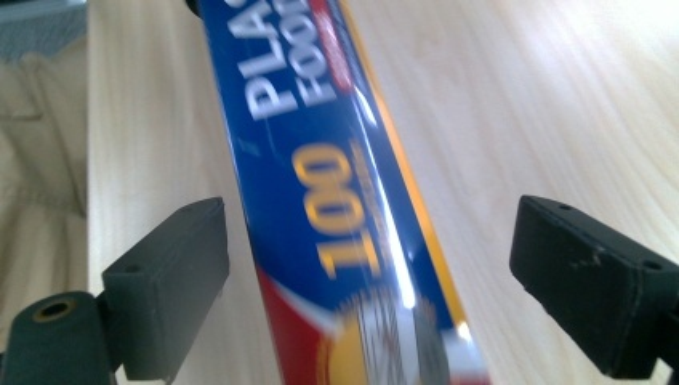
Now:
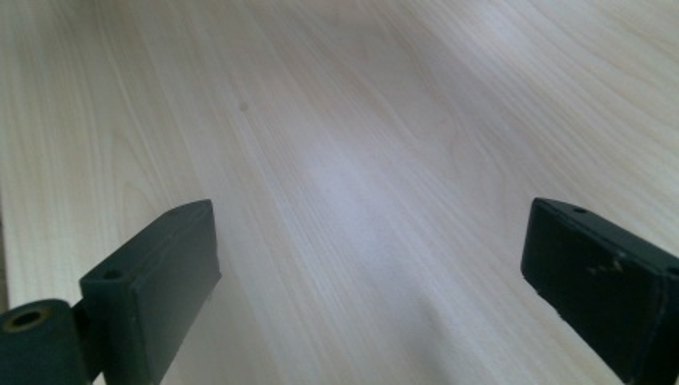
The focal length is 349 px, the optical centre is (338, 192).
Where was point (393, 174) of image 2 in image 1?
[436, 221]
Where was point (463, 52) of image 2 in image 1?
[527, 119]
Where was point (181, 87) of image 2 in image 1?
hidden
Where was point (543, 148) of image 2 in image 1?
hidden
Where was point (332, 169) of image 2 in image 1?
hidden
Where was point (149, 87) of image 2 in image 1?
hidden
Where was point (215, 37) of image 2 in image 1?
hidden
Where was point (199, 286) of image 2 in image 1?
on the gripper
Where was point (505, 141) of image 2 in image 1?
hidden
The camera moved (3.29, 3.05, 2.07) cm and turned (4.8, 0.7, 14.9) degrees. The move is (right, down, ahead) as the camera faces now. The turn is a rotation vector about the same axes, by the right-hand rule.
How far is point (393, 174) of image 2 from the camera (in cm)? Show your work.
Same point in image 1: (436, 221)
Lens distortion: small
With the camera's turn undone = (436, 221) rotated by (-4.8, -0.7, -14.9) degrees = (440, 224)
Parallax in y = 224 - 174 = 50 px
Pixels from centre = 224 - 192 = 32 px
Depth = (focal length · move down - pixels from centre · move ahead) / parallax = (349 · 3.05 - 32 · 2.07) / 50 = (1064.45 - 66.24) / 50 = 998.21 / 50 = 20.0 cm
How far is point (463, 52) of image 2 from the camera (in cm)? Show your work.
Same point in image 1: (527, 119)
Lens distortion: small
With the camera's turn undone = (527, 119) rotated by (-4.8, -0.7, -14.9) degrees = (497, 105)
Parallax in y = 105 - 52 = 53 px
Pixels from centre = 105 - 192 = -87 px
Depth = (focal length · move down - pixels from centre · move ahead) / parallax = (349 · 3.05 - (-87) · 2.07) / 53 = (1064.45 - (-180.09)) / 53 = 1244.54 / 53 = 23.5 cm
